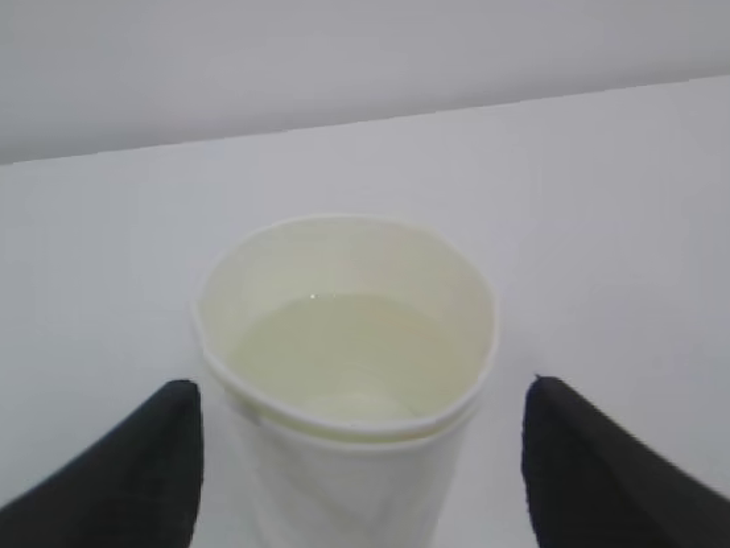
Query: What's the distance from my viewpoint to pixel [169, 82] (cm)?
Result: About 40.9 centimeters
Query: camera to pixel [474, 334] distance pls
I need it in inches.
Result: About 10.5 inches
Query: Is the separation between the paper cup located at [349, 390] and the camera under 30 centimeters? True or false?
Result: True
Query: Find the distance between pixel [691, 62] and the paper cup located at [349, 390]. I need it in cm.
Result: About 43.6 centimeters
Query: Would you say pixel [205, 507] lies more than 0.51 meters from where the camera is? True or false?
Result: False
